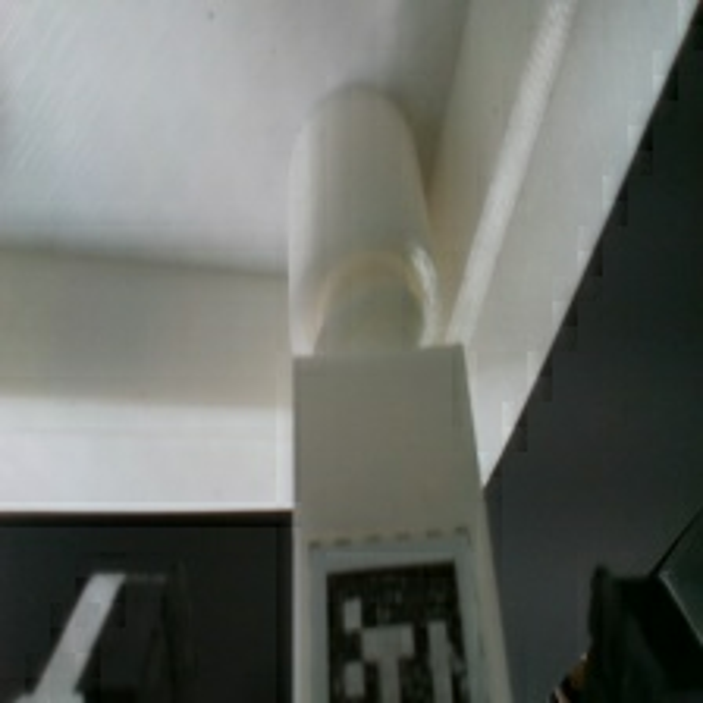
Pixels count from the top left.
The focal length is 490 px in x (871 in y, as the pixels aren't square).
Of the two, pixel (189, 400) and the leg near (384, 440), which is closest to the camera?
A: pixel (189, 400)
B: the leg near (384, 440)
B
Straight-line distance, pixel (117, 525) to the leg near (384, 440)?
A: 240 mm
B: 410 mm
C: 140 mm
C
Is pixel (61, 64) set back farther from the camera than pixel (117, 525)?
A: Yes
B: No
B
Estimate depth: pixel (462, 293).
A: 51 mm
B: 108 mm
B
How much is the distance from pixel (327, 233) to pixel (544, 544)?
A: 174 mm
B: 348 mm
A
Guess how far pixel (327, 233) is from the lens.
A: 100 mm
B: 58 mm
A
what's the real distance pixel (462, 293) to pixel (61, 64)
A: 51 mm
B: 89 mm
B
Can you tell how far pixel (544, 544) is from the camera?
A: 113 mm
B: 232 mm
B
